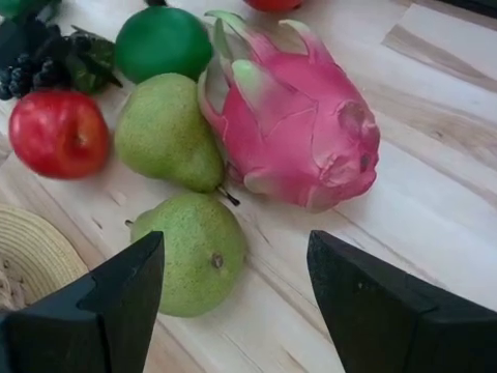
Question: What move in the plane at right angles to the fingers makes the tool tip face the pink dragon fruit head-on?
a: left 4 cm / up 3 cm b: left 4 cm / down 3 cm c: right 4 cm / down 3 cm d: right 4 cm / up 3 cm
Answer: d

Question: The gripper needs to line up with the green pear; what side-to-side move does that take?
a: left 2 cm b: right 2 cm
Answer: a

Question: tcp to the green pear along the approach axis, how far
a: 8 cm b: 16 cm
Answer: a

